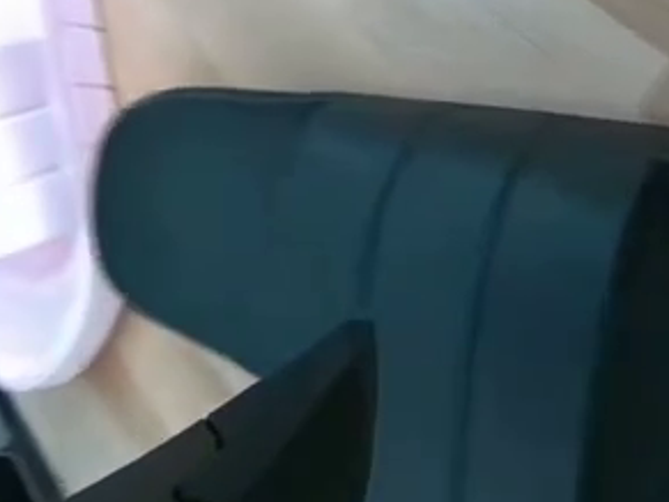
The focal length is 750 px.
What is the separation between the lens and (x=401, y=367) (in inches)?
5.85

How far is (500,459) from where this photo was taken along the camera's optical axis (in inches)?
5.36

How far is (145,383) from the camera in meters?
0.318

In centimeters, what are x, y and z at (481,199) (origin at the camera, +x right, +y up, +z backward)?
(2.7, 1.0, -13.6)

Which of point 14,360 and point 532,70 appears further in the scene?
point 14,360

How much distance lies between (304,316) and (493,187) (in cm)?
5.9

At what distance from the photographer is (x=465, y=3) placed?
186 mm

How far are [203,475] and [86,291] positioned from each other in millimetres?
250

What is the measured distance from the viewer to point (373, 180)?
153mm

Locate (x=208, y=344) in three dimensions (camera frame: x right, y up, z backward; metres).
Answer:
(-0.033, -0.025, -0.215)

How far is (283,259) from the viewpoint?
17.7 cm

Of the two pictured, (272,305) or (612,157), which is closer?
(612,157)

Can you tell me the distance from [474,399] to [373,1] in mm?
121

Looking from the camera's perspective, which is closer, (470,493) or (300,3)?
(470,493)

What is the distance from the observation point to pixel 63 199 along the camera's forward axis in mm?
296

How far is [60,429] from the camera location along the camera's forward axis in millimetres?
378

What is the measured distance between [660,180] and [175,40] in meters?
0.200
